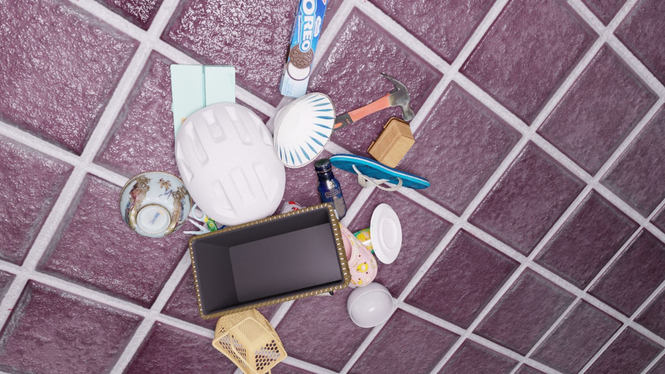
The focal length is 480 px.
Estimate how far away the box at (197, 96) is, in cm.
104.3
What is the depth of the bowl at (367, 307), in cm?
136.1
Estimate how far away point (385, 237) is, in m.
1.235
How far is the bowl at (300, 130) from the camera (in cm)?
105.4
